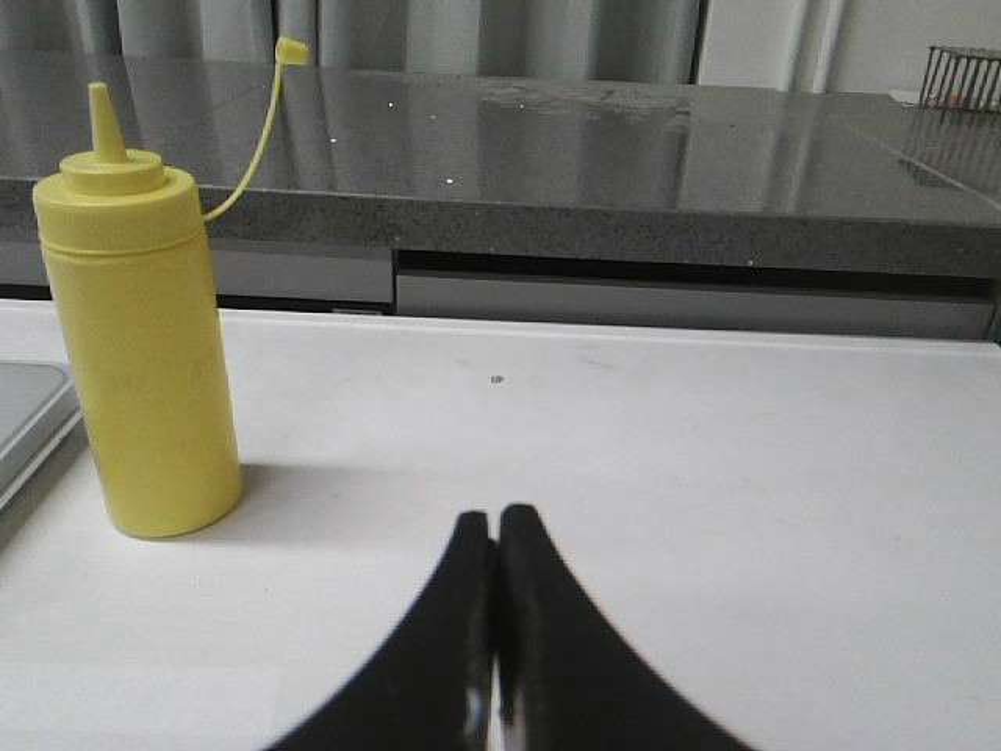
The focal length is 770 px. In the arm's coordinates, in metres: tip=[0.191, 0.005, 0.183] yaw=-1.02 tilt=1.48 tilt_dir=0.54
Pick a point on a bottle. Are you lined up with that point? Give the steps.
Bottle: at (141, 352)
Spot straight below the gripper: below the image
Offset right in the image ≈ -0.147 m
Offset up in the image ≈ 0.193 m
Image right, in the arm's axes = (cos(yaw), sin(yaw)) = (cos(-1.02), sin(-1.02)) = (0.523, -0.852)
Image up, in the arm's axes = (-sin(yaw), cos(yaw)) = (0.852, 0.523)
Move = offset right * image right + offset up * image up = -0.147 * (0.523, -0.852) + 0.193 * (0.852, 0.523) = (0.088, 0.226) m
Goal = tip + move = (0.191, 0.005) + (0.088, 0.226) = (0.279, 0.231) m
Length of the move = sqrt(0.088^2 + 0.226^2) = 0.243 m
Lined up (within 0.02 m)? 0.243 >= 0.02, so no
